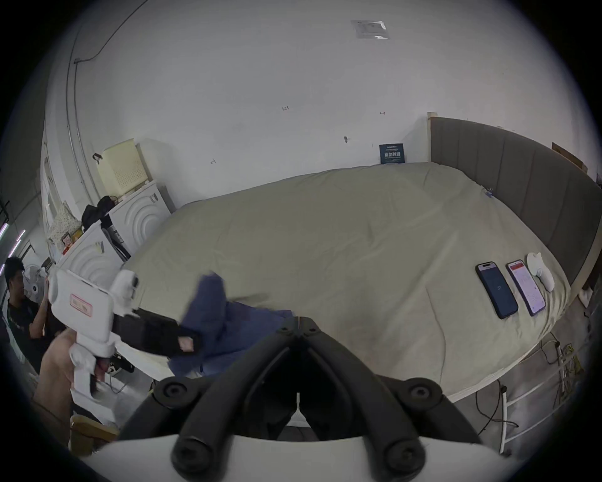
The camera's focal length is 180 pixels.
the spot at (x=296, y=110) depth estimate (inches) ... 36.5
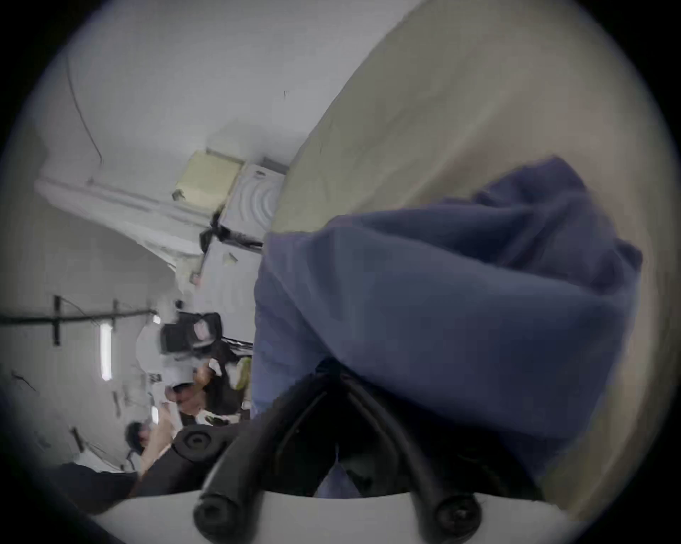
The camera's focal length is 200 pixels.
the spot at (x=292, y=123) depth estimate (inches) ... 40.5
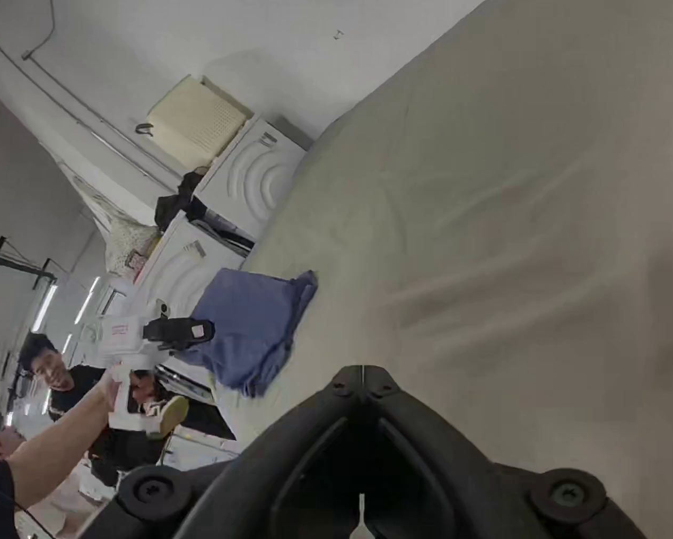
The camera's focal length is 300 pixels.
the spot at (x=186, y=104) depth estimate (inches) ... 51.9
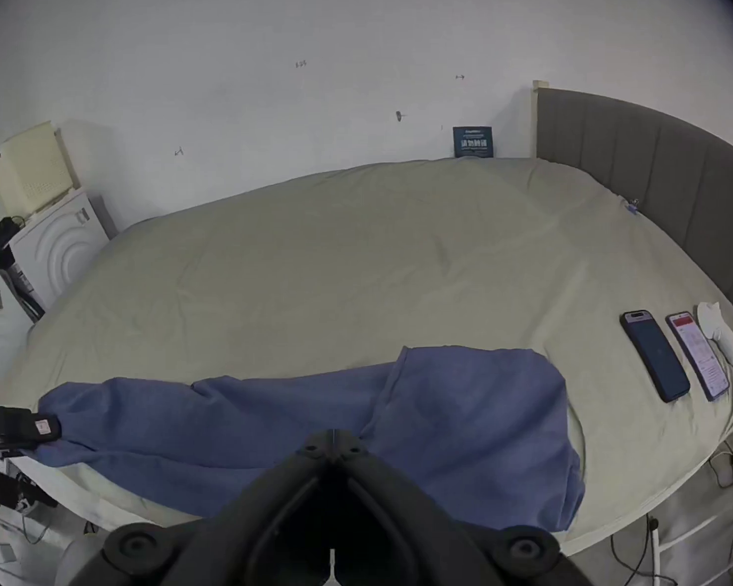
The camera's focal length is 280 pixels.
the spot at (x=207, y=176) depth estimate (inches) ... 42.6
